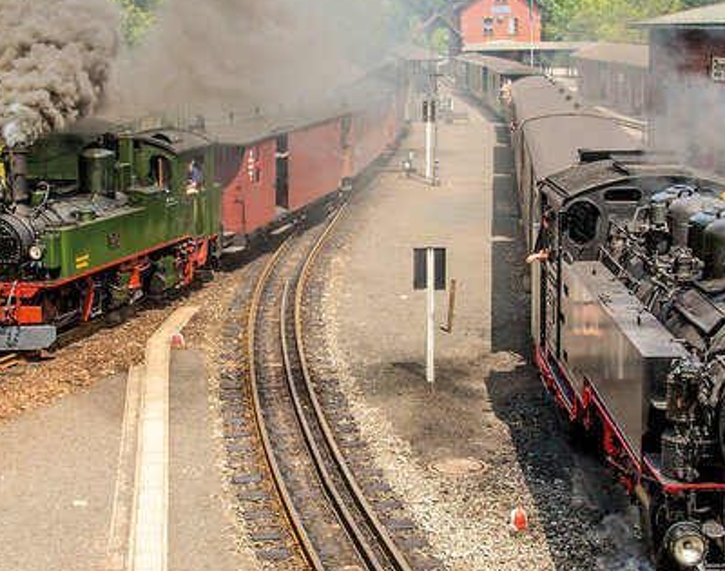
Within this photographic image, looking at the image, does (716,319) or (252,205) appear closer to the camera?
(716,319)

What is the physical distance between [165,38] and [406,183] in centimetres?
832

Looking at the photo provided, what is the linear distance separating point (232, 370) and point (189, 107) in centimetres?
1340

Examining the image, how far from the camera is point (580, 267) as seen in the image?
37.6 ft

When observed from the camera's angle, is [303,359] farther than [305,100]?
No

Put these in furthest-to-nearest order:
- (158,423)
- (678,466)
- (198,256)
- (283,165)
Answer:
1. (283,165)
2. (198,256)
3. (158,423)
4. (678,466)

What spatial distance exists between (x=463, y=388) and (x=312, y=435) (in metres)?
2.45

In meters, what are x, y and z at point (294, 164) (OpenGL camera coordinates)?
(-1.45, 2.62, -24.58)

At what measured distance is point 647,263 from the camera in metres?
10.2

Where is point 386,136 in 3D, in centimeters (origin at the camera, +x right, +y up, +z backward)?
(85, 511, -3899)

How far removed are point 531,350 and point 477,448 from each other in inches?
154

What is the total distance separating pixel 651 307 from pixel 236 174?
12702 millimetres

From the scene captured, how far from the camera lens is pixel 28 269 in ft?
49.6

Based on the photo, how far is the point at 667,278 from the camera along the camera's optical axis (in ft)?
31.1

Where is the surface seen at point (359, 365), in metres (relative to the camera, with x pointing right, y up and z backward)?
(-0.03, -1.08, -15.58)

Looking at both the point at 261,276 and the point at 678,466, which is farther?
the point at 261,276

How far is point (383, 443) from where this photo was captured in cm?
1254

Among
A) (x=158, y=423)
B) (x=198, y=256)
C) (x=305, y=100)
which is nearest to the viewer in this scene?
(x=158, y=423)

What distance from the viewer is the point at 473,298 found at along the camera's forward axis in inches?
749

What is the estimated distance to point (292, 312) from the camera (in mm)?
18243

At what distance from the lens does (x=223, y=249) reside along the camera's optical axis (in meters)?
21.2

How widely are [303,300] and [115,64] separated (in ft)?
16.9

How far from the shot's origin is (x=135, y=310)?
1841 cm
